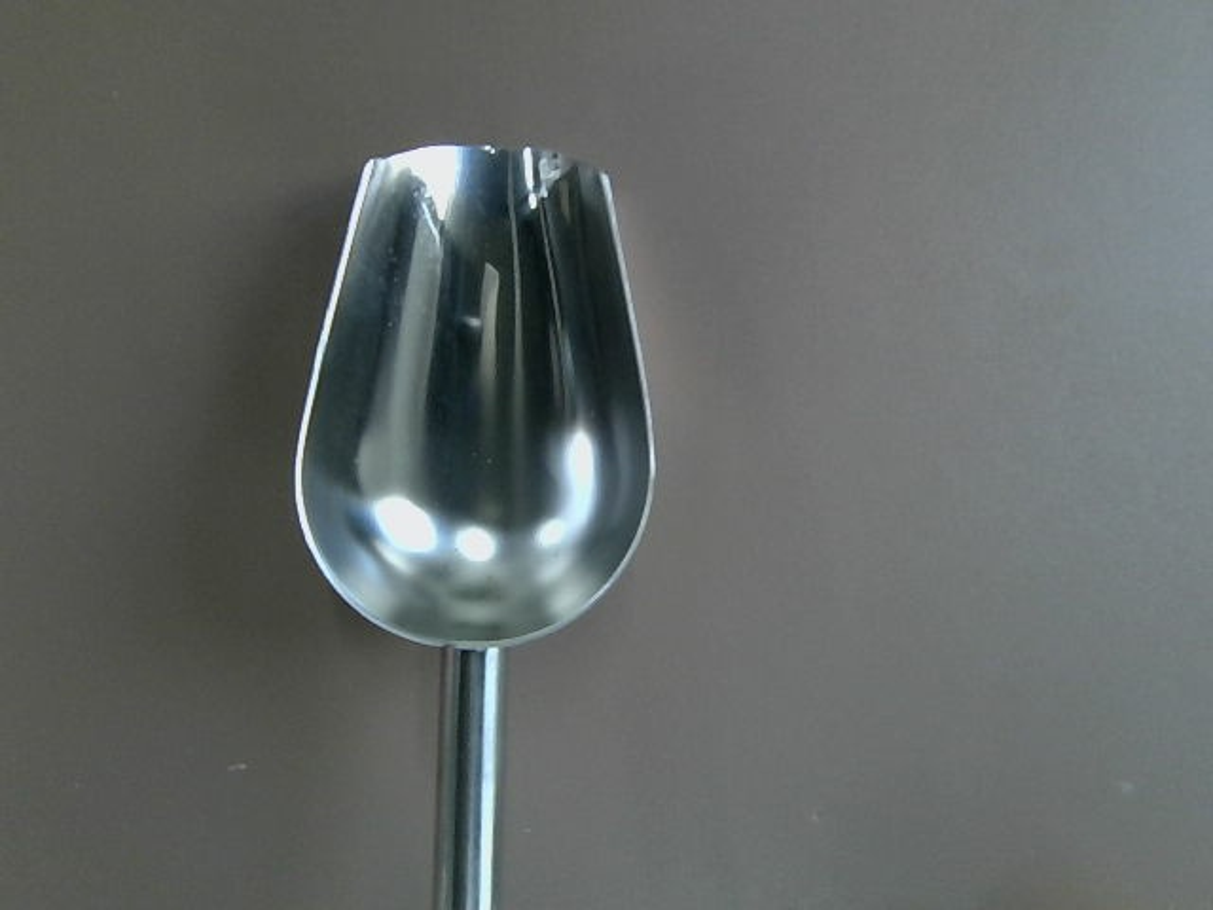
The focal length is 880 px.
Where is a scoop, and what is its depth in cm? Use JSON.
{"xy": [474, 463], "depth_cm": 25.9}
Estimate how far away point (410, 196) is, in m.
0.26
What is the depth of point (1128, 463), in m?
0.28
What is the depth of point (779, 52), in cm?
26.7
